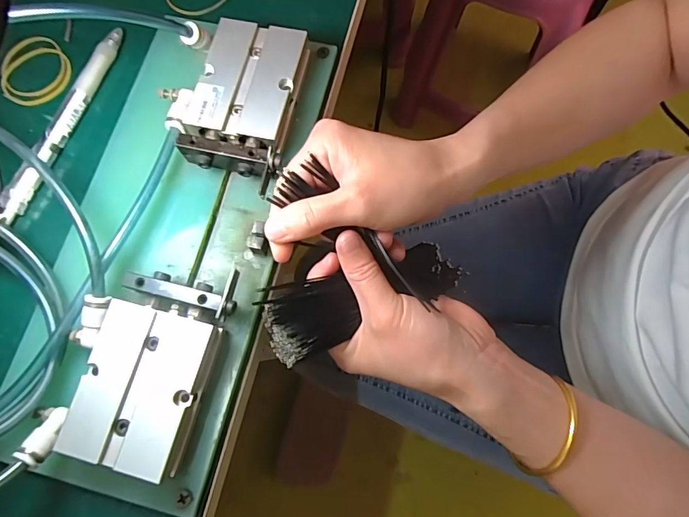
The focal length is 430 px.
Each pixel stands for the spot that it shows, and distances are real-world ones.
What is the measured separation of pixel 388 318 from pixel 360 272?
2.9cm

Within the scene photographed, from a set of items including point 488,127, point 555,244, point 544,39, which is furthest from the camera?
point 544,39

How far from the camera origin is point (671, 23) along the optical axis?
0.866ft

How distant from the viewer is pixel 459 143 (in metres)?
0.237

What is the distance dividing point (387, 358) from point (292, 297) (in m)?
0.061

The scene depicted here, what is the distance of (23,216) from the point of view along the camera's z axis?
260mm

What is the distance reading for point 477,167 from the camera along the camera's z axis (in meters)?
0.234

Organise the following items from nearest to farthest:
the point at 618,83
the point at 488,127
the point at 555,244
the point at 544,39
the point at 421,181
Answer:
the point at 421,181
the point at 488,127
the point at 618,83
the point at 555,244
the point at 544,39

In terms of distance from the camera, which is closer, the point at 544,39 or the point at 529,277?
the point at 529,277

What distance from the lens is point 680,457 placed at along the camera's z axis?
0.243 m

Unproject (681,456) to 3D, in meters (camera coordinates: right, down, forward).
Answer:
(0.192, 0.113, 0.244)

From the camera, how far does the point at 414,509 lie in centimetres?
103.9

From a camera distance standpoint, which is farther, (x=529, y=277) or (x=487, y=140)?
(x=529, y=277)

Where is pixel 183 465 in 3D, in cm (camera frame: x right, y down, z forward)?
(-8.0, 10.3, 21.2)

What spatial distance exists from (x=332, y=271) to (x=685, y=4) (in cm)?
26.1

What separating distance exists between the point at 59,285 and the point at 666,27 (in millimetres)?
390

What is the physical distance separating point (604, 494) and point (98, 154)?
1.158 feet

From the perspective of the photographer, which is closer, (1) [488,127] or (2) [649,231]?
(1) [488,127]

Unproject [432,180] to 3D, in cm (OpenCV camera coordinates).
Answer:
(4.6, -4.1, 22.3)

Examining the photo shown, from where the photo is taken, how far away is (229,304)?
0.703 feet

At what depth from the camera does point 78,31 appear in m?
0.295

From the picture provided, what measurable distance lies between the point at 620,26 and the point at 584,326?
235 millimetres

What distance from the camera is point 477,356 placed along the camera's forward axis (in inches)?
8.99
